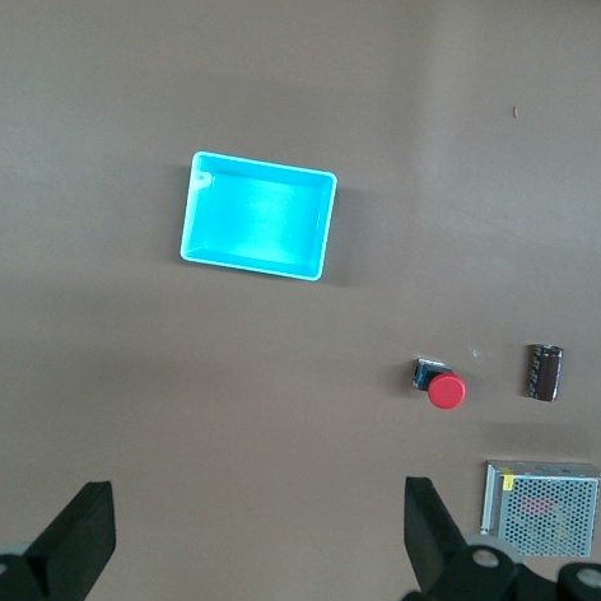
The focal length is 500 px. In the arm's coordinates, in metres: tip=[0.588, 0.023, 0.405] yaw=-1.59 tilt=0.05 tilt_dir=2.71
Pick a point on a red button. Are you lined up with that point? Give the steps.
Red button: at (446, 388)
Going straight down, the gripper lands at: (291, 311)
Gap right in the picture ≈ 0.160 m
Gap up in the picture ≈ -0.074 m
Picture right, in the arm's axes = (cos(yaw), sin(yaw)) = (cos(-1.59), sin(-1.59)) = (-0.019, -1.000)
Picture up, in the arm's axes = (-sin(yaw), cos(yaw)) = (1.000, -0.019)
Move = gap right × picture right + gap up × picture up = 0.160 × (-0.019, -1.000) + (-0.074) × (1.000, -0.019) = (-0.077, -0.159) m
Goal = tip + move = (0.588, 0.023) + (-0.077, -0.159) = (0.511, -0.136) m
Distance to move = √((-0.077)² + (-0.159)²) = 0.177 m
Lined up (within 0.02 m)? 0.177 ≥ 0.02, so no
